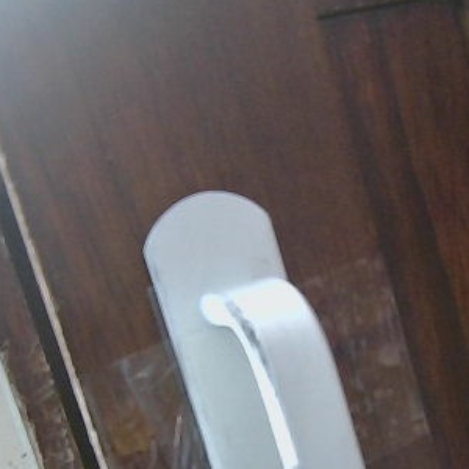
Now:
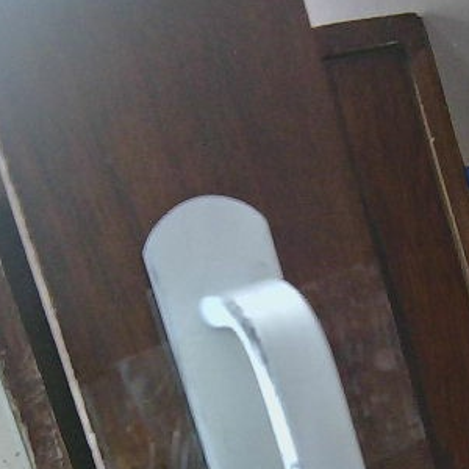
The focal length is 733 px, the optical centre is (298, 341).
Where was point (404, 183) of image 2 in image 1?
[457, 151]
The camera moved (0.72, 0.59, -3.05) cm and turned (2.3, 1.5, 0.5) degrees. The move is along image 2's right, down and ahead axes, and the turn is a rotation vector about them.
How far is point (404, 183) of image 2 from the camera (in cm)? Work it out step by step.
In image 1: (457, 151)
Lens distortion: small
Without the rotation = (457, 151) rotated by (-2.3, -1.5, -0.5) degrees = (434, 182)
Shift in x = 434 − 404 = 30 px
Pixels from centre = 434 − 298 = 136 px
Depth = (focal length × move right − pixels from centre × move ahead) / shift = (733 × 0.72 − 136 × (-3.05)) / 30 = (527.76 − (-414.8)) / 30 = 942.56 / 30 = 31.4 cm
